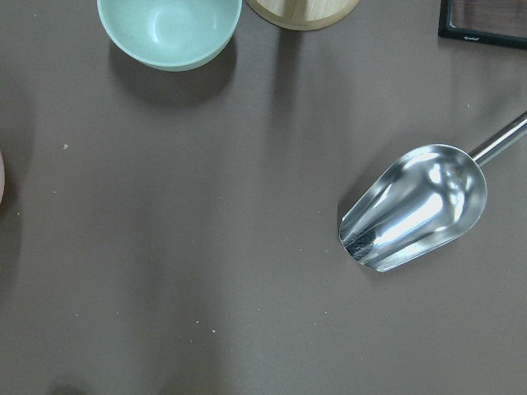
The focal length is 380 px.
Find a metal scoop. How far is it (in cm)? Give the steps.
Pixel: (429, 197)
Edges: (419, 147), (461, 235)
Apparent size = sqrt((461 - 419)**2 + (235 - 147)**2) = 98 px
True size ~ 9.6 cm
Depth = focal length * true size / apparent size = 380 * 9.6 / 98 = 37.2 cm
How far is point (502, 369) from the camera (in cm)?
40.1
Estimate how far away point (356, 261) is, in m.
0.401
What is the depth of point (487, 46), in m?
0.423
